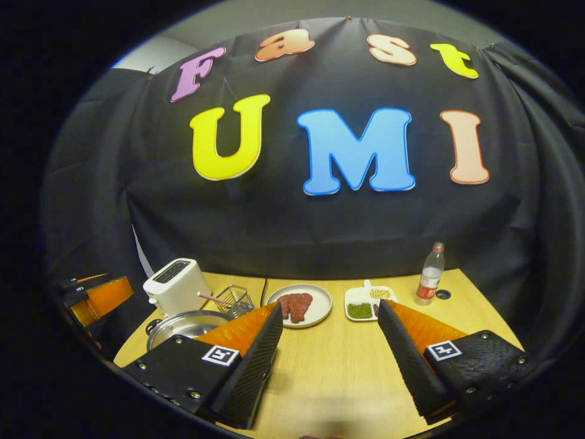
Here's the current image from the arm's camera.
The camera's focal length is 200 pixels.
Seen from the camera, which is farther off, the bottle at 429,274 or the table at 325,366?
The bottle.
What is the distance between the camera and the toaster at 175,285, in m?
0.467 m.
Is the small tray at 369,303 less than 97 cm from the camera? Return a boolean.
True
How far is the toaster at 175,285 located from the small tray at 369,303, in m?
0.583 m.
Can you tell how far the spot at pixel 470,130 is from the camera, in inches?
14.6 in.
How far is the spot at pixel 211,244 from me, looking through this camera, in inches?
29.5 in.
